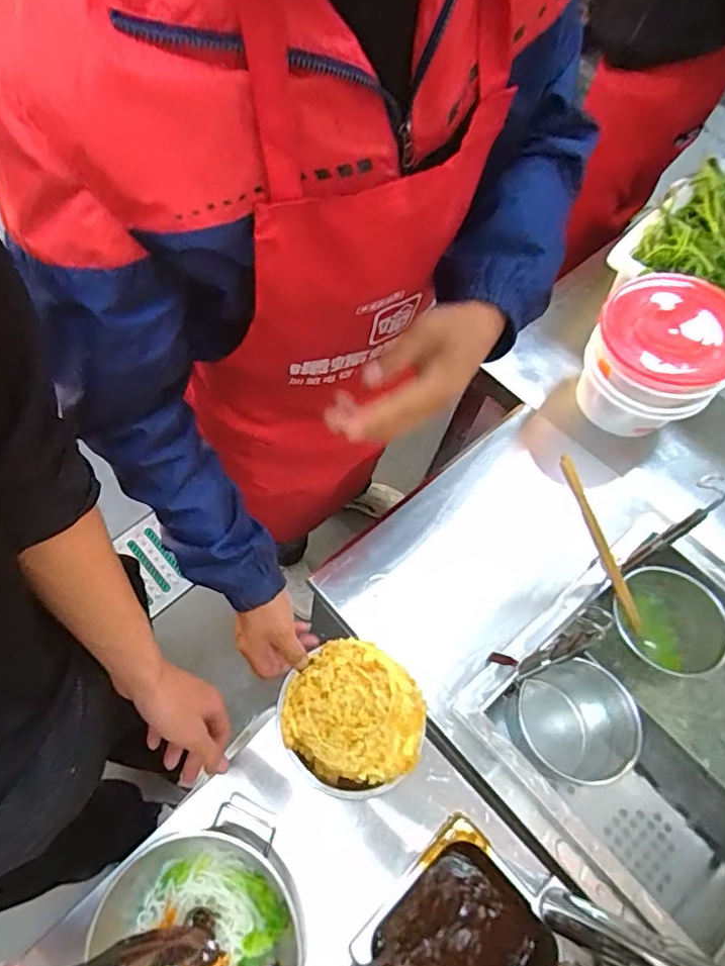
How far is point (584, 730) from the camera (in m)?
0.644
